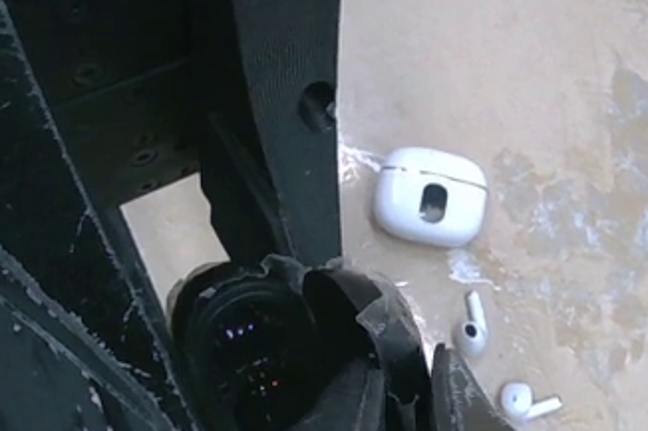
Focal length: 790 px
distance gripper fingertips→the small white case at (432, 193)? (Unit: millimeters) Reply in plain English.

roughly 225 millimeters

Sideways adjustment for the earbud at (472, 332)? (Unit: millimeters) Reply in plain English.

That's 28 millimeters to the right.

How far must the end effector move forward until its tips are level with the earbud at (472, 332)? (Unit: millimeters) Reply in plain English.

136 millimeters in the pointing direction.

